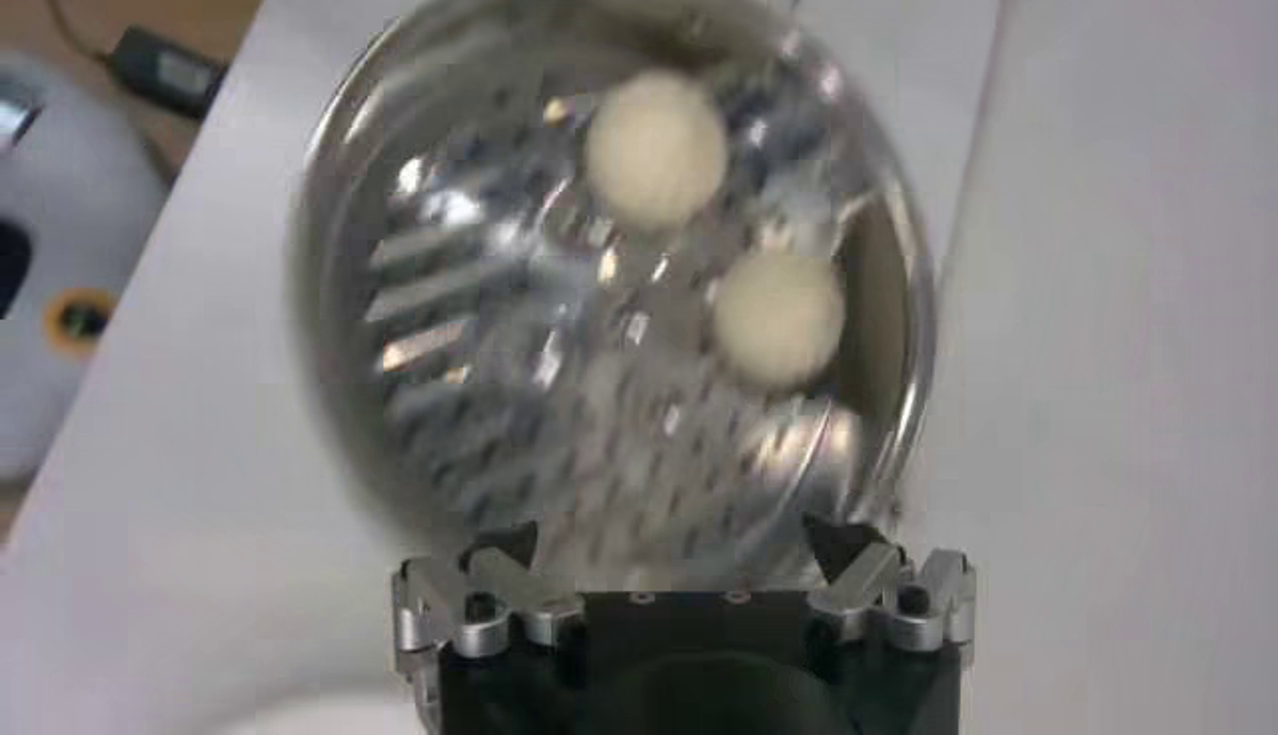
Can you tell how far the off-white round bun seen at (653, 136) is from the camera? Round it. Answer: about 13 in
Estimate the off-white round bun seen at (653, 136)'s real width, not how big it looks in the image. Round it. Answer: about 3 in
